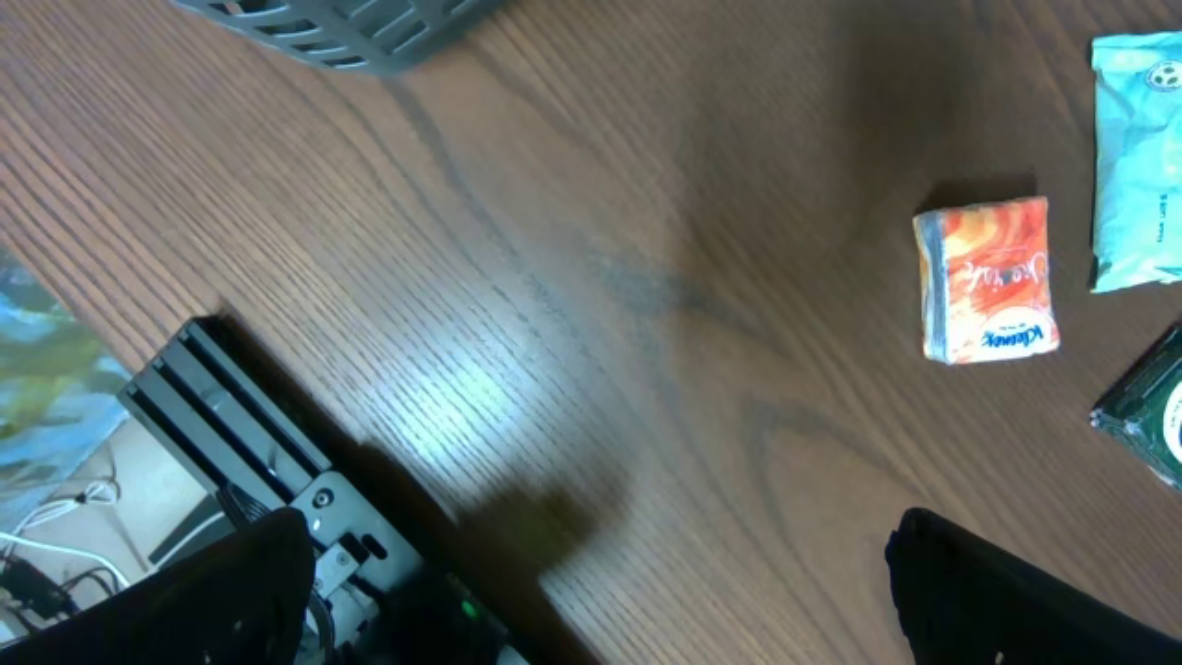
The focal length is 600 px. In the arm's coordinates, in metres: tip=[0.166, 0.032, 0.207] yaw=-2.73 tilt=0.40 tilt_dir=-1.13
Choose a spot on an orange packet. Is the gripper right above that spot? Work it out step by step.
Orange packet: at (983, 241)
Going straight down, the gripper lands at: (599, 376)
Offset right in the image ~ 0.173 m
Offset up in the image ~ 0.069 m
Image right, in the arm's axes = (cos(yaw), sin(yaw)) = (cos(-2.73), sin(-2.73)) = (-0.916, -0.400)
Image up, in the arm's axes = (-sin(yaw), cos(yaw)) = (0.400, -0.916)
Move = offset right * image right + offset up * image up = 0.173 * (-0.916, -0.400) + 0.069 * (0.400, -0.916) = (-0.131, -0.132) m
Target = tip + move = (0.166, 0.032) + (-0.131, -0.132) = (0.035, -0.100) m
Distance to move = sqrt((-0.131)**2 + (-0.132)**2) = 0.186 m
Lined up (within 0.02 m)? 0.186 >= 0.02, so no
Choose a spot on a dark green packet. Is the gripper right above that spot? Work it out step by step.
Dark green packet: at (1138, 407)
Going straight down, the gripper lands at: (599, 376)
Offset right in the image ~ 0.261 m
Offset up in the image ~ -0.009 m
Image right, in the arm's axes = (cos(yaw), sin(yaw)) = (cos(-2.73), sin(-2.73)) = (-0.916, -0.400)
Image up, in the arm's axes = (-sin(yaw), cos(yaw)) = (0.400, -0.916)
Move = offset right * image right + offset up * image up = 0.261 * (-0.916, -0.400) + (-0.009) * (0.400, -0.916) = (-0.243, -0.096) m
Target = tip + move = (0.166, 0.032) + (-0.243, -0.096) = (-0.077, -0.064) m
Distance to move = sqrt((-0.243)**2 + (-0.096)**2) = 0.261 m
Lined up (within 0.02 m)? 0.261 >= 0.02, so no
